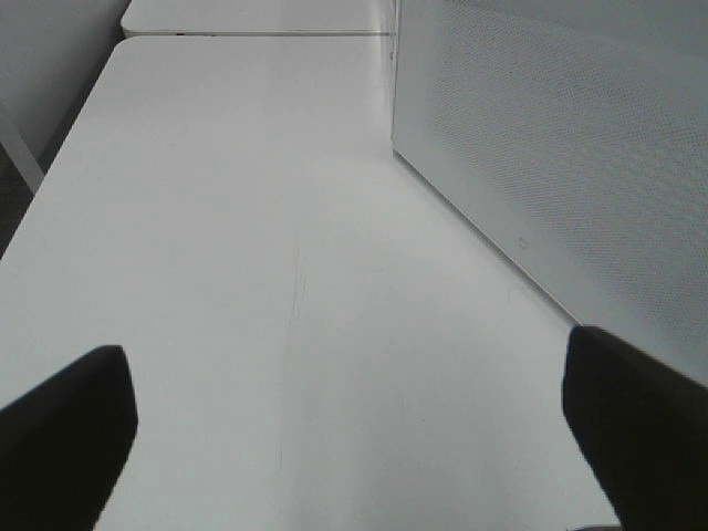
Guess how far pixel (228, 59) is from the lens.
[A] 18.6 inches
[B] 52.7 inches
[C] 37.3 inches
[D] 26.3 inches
[D]
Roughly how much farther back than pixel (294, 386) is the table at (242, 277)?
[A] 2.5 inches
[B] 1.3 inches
[A]
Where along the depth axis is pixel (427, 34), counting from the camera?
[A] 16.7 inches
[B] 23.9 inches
[A]
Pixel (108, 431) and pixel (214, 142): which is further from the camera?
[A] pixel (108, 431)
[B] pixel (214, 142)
[B]
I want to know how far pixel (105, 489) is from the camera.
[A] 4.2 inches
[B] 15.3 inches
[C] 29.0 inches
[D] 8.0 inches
[A]
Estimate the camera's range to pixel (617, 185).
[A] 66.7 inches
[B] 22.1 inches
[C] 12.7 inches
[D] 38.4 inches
[C]
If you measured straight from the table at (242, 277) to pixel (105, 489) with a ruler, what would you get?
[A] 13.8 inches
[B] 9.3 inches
[A]
